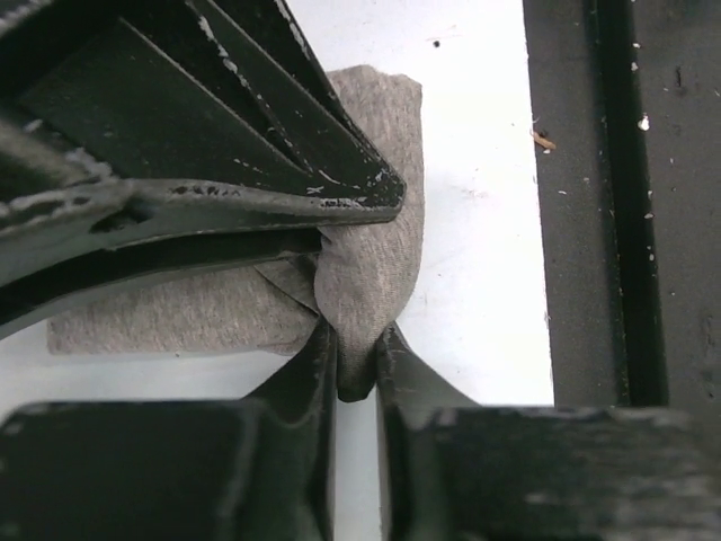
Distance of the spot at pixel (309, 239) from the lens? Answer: around 5.2in
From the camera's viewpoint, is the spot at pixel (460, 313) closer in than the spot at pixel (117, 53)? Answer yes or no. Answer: no
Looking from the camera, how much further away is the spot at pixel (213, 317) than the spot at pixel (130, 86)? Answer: around 2.8in
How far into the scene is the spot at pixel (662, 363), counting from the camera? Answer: around 5.8in
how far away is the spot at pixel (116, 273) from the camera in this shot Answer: around 3.8in
